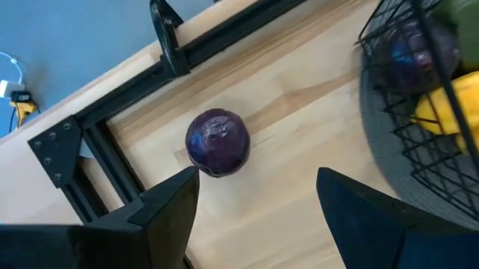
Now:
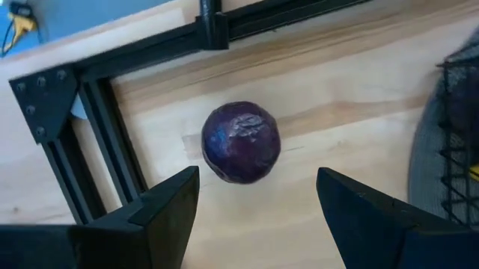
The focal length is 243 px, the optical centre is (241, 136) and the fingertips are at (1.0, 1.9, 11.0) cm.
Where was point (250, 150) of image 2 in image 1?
[223, 143]
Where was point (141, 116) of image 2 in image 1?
[137, 145]
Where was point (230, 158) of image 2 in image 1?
[209, 152]
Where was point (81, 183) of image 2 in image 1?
[99, 215]
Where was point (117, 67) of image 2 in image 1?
[109, 109]
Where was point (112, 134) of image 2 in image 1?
[116, 165]
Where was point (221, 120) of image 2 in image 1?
[195, 127]
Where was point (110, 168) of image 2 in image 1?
[121, 195]
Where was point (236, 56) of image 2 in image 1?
[200, 78]
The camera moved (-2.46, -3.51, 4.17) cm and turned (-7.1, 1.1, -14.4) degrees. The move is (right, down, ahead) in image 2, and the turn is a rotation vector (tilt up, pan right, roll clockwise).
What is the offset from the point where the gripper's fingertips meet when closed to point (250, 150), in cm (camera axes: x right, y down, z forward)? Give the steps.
Same point in image 1: (223, 143)
Lens distortion: small
Without the rotation = (223, 143) rotated by (7.1, -1.1, 14.4) degrees = (221, 108)
Disparity in y = 108 - 150 = -42 px
Pixels from centre = 108 - 136 = -28 px
Depth = (focal length · move down - pixels from centre · move ahead) / disparity = (243 · (-3.51) - (-28) · 4.17) / (-42) = (-852.93 - (-116.76)) / (-42) = -736.17 / (-42) = 17.5 cm
Right of the camera = (x - centre x) · depth / focal length = (250 - 241) · 17.5 / 243 = 0.6 cm
Down from the camera = (y - centre y) · depth / focal length = (150 - 136) · 17.5 / 243 = 1.0 cm
From the fingertips = (right, down, depth) - fingertips = (0.6, 1.0, 17.5) - (1.0, 1.9, 11.0) = (-0.4, -0.9, 6.5) cm
Would closing now pinch that exact spot? no
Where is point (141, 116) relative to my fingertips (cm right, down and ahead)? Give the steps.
Same point in image 1: (137, 145)
Lens distortion: small
Without the rotation = (137, 145) rotated by (7.1, -1.1, 14.4) degrees = (135, 88)
Disparity in y = 88 - 116 = -28 px
Pixels from centre = 88 - 136 = -48 px
Depth = (focal length · move down - pixels from centre · move ahead) / disparity = (243 · (-3.51) - (-48) · 4.17) / (-28) = (-852.93 - (-200.16)) / (-28) = -652.77 / (-28) = 23.3 cm
Right of the camera = (x - centre x) · depth / focal length = (141 - 241) · 23.3 / 243 = -9.6 cm
Down from the camera = (y - centre y) · depth / focal length = (116 - 136) · 23.3 / 243 = -1.9 cm
From the fingertips = (right, down, depth) - fingertips = (-9.6, -1.9, 23.3) - (1.0, 1.9, 11.0) = (-10.6, -3.8, 12.3) cm
Would closing now pinch that exact spot? no
